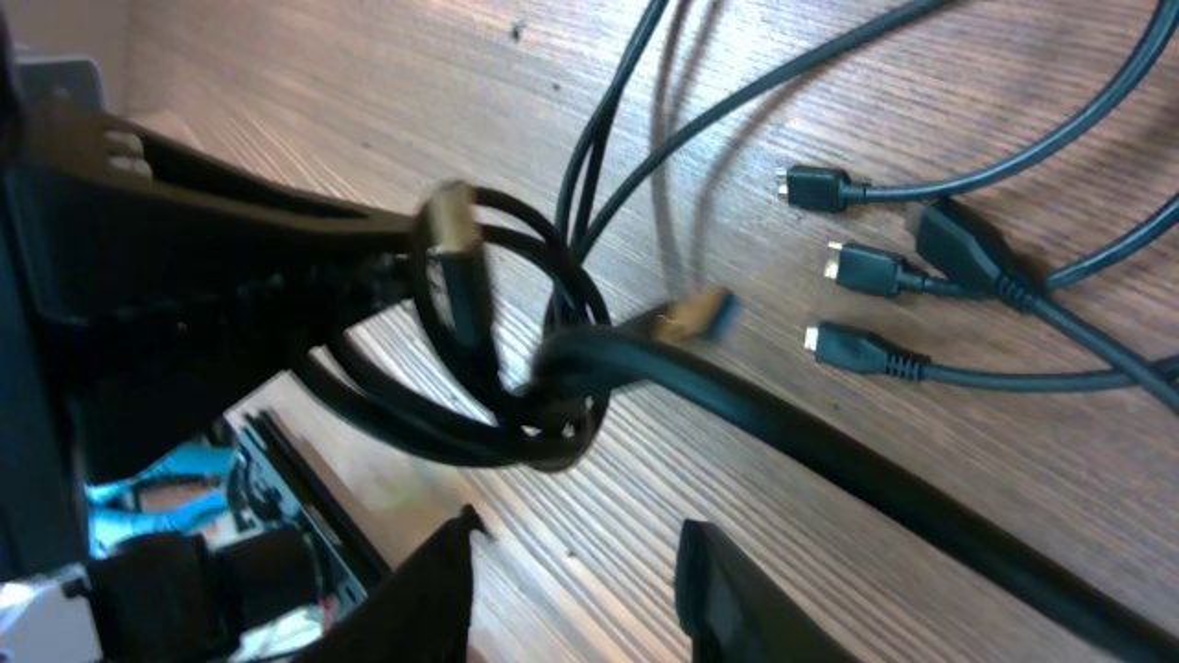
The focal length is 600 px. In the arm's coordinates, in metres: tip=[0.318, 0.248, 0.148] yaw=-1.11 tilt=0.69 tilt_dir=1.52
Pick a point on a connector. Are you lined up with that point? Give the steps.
Connector: at (850, 348)
Spot straight below the gripper: (835, 385)
Offset right in the picture ≈ 0.006 m
Offset up in the picture ≈ 0.015 m
Picture right, in the arm's axes = (cos(yaw), sin(yaw)) = (cos(-1.11), sin(-1.11)) = (0.445, -0.896)
Picture up, in the arm's axes = (-sin(yaw), cos(yaw)) = (0.896, 0.445)
Move = offset right × picture right + offset up × picture up = 0.006 × (0.445, -0.896) + 0.015 × (0.896, 0.445) = (0.016, 0.001) m
Target = tip + move = (0.318, 0.248) + (0.016, 0.001) = (0.334, 0.249) m
Distance to move = √(0.016² + 0.001²) = 0.016 m
Lined up (within 0.02 m)? 0.016 < 0.02, so yes
